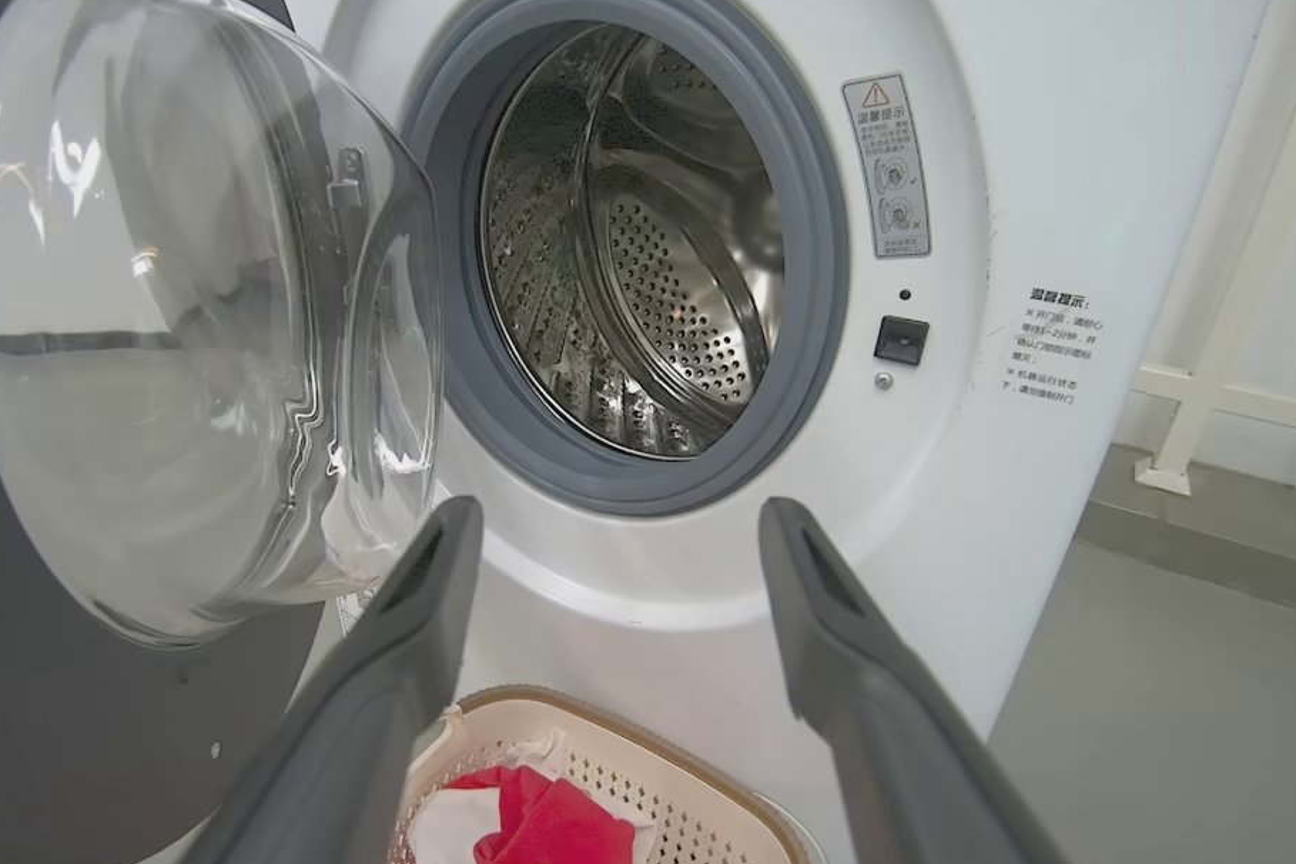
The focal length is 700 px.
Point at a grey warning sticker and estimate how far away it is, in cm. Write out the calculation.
Location: (891, 164)
Edge pixels: (872, 77), (907, 256)
Span in pixels = √((907 − 872)² + (256 − 77)²) = 182 px
True span ≈ 8.3 cm
Distance = focal length × true span / span in pixels = 700 × 8.3 / 182 = 31.9 cm
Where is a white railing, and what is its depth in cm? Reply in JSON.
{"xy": [1253, 247], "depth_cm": 92.2}
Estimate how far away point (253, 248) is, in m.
0.280
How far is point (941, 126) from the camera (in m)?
0.305
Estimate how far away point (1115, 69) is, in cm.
25.4
